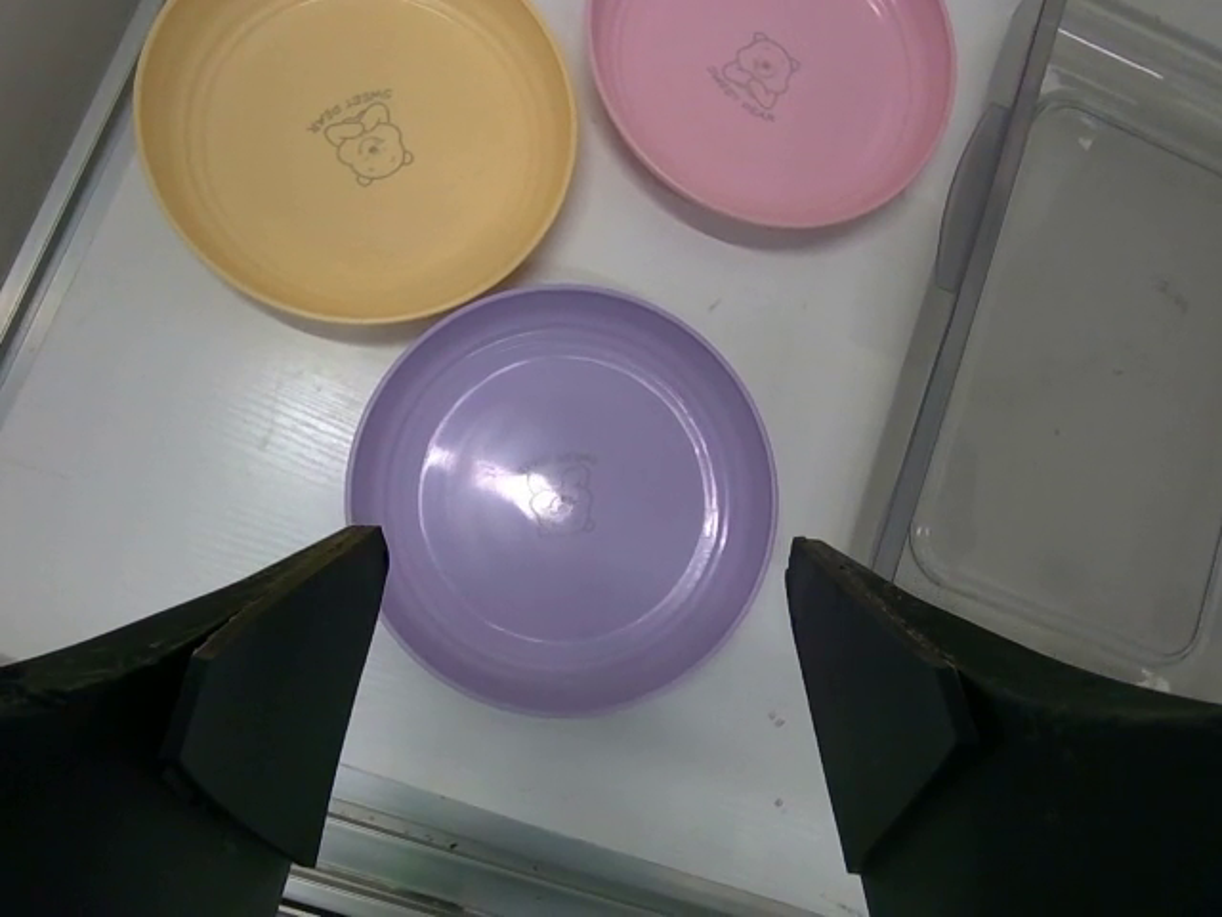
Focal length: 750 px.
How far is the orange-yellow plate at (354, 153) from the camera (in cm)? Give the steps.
Real size ≈ 19.4 cm
Edge pixels: (142, 161), (573, 161)
Size in pixels = 573 − 142 = 431 px
Distance from the camera = focal length × real size ÷ size in pixels = 750 × 19.4 ÷ 431 = 33.8 cm
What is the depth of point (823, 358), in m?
0.394
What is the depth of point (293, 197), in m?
0.359
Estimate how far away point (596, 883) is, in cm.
35.7
